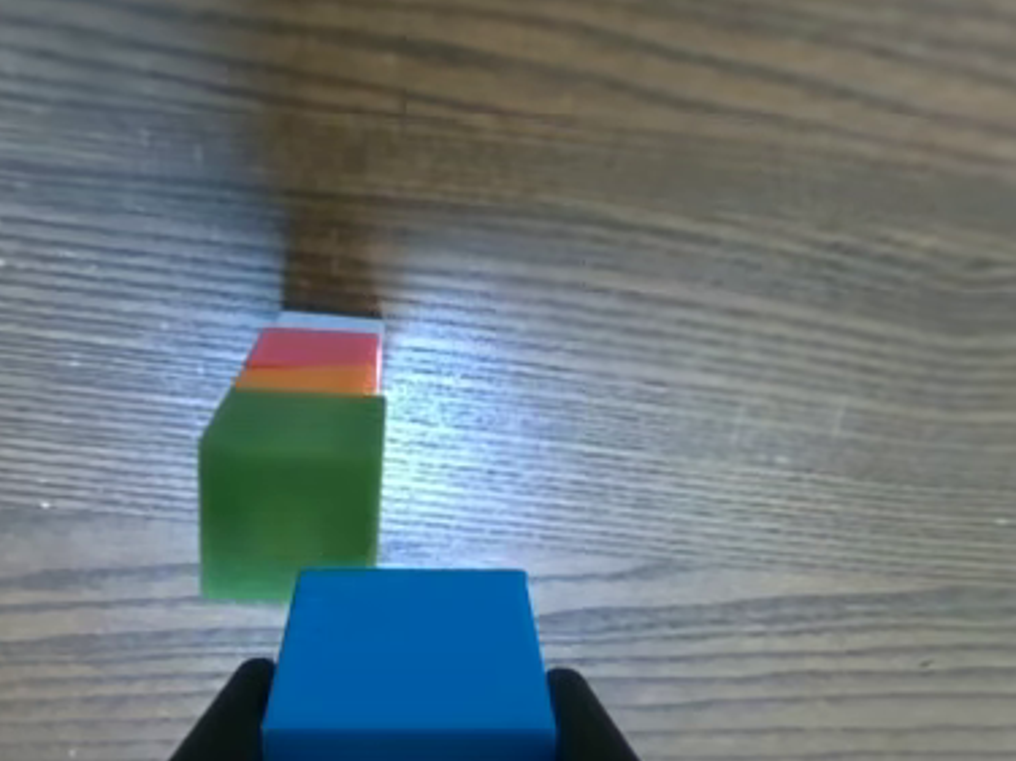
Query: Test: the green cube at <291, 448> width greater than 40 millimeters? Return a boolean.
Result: false
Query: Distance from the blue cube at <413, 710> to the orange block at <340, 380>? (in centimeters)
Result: Roughly 9.2 centimeters.
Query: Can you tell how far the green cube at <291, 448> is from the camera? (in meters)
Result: 0.135 meters or so.
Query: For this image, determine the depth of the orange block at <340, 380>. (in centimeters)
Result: It's 16.2 centimeters away.
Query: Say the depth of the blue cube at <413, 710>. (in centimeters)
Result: Roughly 7.7 centimeters.
